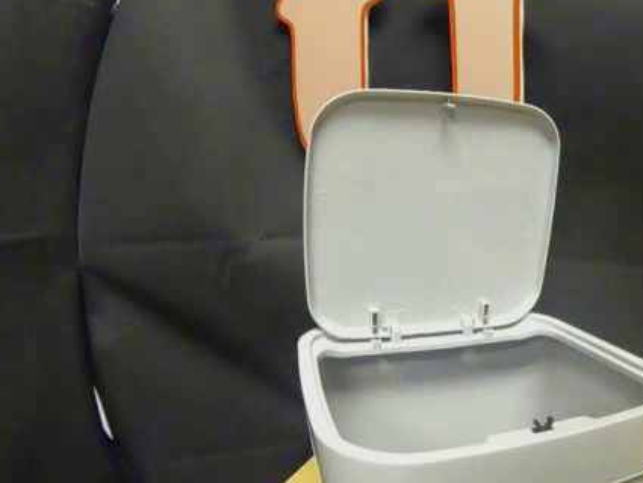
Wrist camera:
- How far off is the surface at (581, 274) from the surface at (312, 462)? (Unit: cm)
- 50.2 cm.
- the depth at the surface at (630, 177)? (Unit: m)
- 0.415 m.
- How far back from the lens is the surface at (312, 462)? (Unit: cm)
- 67.1 cm.
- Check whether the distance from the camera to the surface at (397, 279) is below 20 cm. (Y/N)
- N.
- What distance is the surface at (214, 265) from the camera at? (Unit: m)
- 0.666 m.
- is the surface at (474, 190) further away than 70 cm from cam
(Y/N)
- N.
